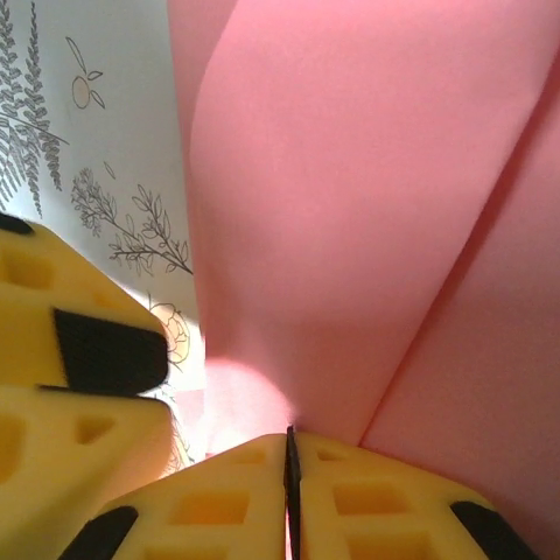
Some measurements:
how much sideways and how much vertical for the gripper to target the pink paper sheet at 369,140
Jog 10 mm to the right and 62 mm up.
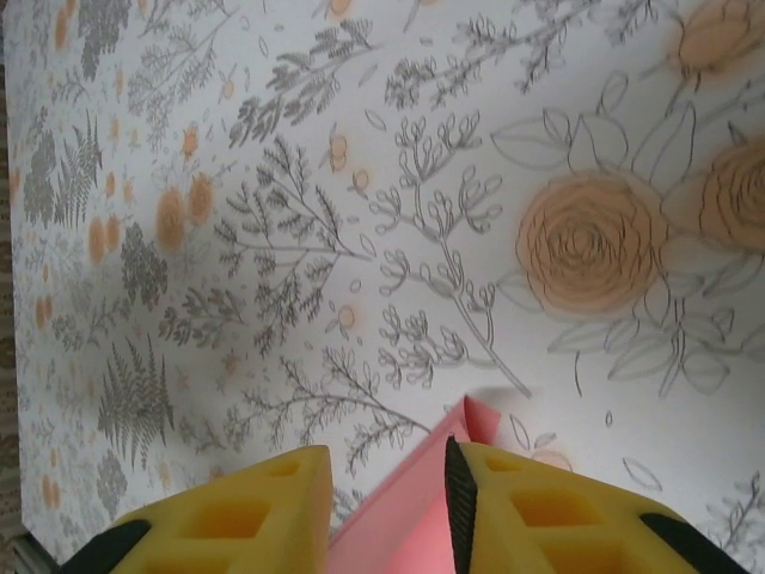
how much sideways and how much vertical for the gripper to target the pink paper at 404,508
Jog 6 mm to the right and 74 mm down.
